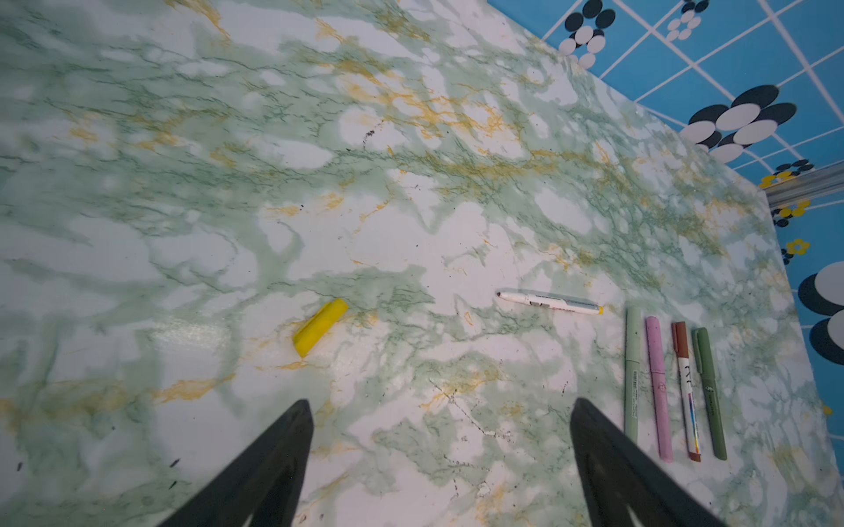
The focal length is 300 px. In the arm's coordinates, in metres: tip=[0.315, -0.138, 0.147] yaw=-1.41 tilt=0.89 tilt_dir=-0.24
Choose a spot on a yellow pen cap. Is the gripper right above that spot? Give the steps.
Yellow pen cap: pixel (306, 337)
Going straight down, the gripper lands at: (354, 383)
Error right in the picture ≈ -0.036 m
Error up in the picture ≈ 0.027 m
Picture right, in the arm's axes = (cos(yaw), sin(yaw)) = (cos(-1.41), sin(-1.41)) = (0.160, -0.987)
Picture up, in the arm's axes = (-sin(yaw), cos(yaw)) = (0.987, 0.160)
Move = error right × picture right + error up × picture up = -0.036 × (0.160, -0.987) + 0.027 × (0.987, 0.160) = (0.021, 0.040) m
New position = tip + move = (0.315, -0.138) + (0.021, 0.040) = (0.336, -0.098) m
Length of the move = √(0.021² + 0.040²) = 0.045 m
Lined up (within 0.02 m)? 0.045 ≥ 0.02, so no
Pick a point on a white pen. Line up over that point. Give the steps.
White pen: pixel (555, 302)
Going straight down, the gripper lands at: (354, 383)
Error right in the picture ≈ 0.182 m
Error up in the picture ≈ 0.062 m
Picture right, in the arm's axes = (cos(yaw), sin(yaw)) = (cos(-1.41), sin(-1.41)) = (0.160, -0.987)
Picture up, in the arm's axes = (-sin(yaw), cos(yaw)) = (0.987, 0.160)
Move = error right × picture right + error up × picture up = 0.182 × (0.160, -0.987) + 0.062 × (0.987, 0.160) = (0.090, -0.170) m
New position = tip + move = (0.315, -0.138) + (0.090, -0.170) = (0.405, -0.308) m
Length of the move = √(0.090² + (-0.170)²) = 0.192 m
Lined up before the move (within 0.02 m)? 0.192 ≥ 0.02, so no
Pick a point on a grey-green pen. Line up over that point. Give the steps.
Grey-green pen: pixel (704, 363)
Going straight down, the gripper lands at: (354, 383)
Error right in the picture ≈ 0.420 m
Error up in the picture ≈ 0.006 m
Picture right, in the arm's axes = (cos(yaw), sin(yaw)) = (cos(-1.41), sin(-1.41)) = (0.160, -0.987)
Picture up, in the arm's axes = (-sin(yaw), cos(yaw)) = (0.987, 0.160)
Move = error right × picture right + error up × picture up = 0.420 × (0.160, -0.987) + 0.006 × (0.987, 0.160) = (0.073, -0.414) m
New position = tip + move = (0.315, -0.138) + (0.073, -0.414) = (0.388, -0.552) m
Length of the move = √(0.073² + (-0.414)²) = 0.420 m
Lined up before the move (within 0.02 m)? 0.420 ≥ 0.02, so no
